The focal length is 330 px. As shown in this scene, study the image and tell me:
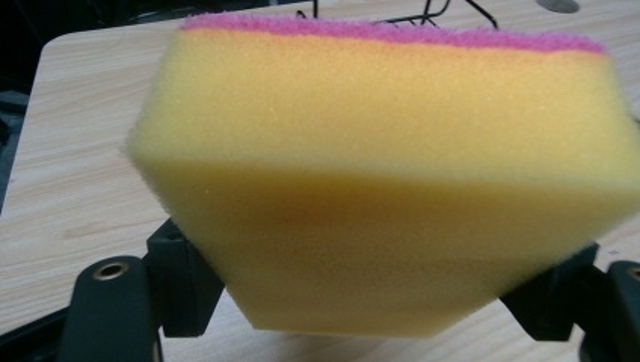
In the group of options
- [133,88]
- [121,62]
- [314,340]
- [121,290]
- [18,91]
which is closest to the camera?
[121,290]

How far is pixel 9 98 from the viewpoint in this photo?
1.034 meters

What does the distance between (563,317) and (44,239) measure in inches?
9.57

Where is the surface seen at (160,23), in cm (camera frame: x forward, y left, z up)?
(33.4, 16.4, 16.3)

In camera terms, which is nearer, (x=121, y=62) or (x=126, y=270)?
(x=126, y=270)

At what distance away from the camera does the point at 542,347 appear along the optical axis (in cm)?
16.2

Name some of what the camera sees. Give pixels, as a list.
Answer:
- sponge (385, 174)

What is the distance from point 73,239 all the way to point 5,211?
0.051 m

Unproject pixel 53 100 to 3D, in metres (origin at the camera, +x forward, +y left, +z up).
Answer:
(0.259, 0.213, 0.065)

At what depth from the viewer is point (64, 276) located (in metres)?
0.176

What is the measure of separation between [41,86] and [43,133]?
0.197ft

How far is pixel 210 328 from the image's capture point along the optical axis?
163 millimetres

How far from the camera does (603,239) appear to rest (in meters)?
0.200

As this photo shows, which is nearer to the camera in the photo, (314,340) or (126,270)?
(126,270)

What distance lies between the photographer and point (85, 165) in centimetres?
22.1

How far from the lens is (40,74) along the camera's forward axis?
0.911 feet

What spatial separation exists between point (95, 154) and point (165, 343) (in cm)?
14.5

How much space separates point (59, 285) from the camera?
173mm
